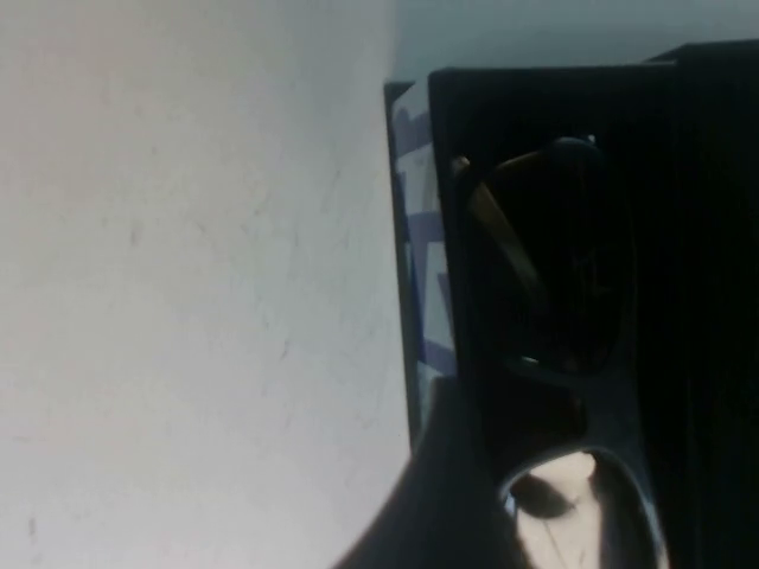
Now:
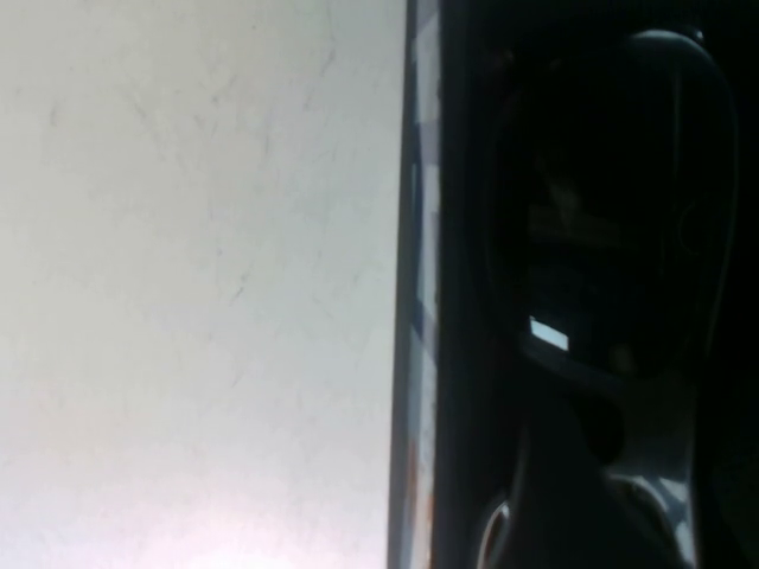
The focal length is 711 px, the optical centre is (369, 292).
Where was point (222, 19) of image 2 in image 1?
[256, 154]
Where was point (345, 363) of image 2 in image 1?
[370, 398]
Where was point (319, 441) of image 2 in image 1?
[356, 464]
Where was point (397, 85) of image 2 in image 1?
[386, 189]
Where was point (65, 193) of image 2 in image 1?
[146, 295]
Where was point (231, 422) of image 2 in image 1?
[287, 458]
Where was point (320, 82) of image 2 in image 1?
[331, 192]
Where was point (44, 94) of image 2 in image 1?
[126, 221]
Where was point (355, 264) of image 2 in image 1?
[369, 322]
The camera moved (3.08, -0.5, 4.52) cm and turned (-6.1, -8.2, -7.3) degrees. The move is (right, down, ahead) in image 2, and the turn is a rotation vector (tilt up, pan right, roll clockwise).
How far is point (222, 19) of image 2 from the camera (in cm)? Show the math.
Match in image 1: (256, 154)
Lens distortion: small
Corrected for the turn = (256, 154) rotated by (6.1, 8.2, 7.3) degrees = (380, 68)
Disparity in x = 380 − 222 = 158 px
Pixels from centre = 380 − 369 = 11 px
Depth = (focal length × move right − pixels from centre × move ahead) / disparity = (711 × 3.08 − 11 × 4.52) / 158 = (2189.88 − 49.72) / 158 = 2140.16 / 158 = 13.5 cm
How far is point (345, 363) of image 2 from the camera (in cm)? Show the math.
Match in image 1: (370, 398)
Lens distortion: small
Corrected for the turn = (370, 398) rotated by (6.1, 8.2, 7.3) degrees = (463, 328)
Disparity in x = 463 − 345 = 118 px
Pixels from centre = 463 − 369 = 94 px
Depth = (focal length × move right − pixels from centre × move ahead) / disparity = (711 × 3.08 − 94 × 4.52) / 118 = (2189.88 − 424.88) / 118 = 1765 / 118 = 15.0 cm
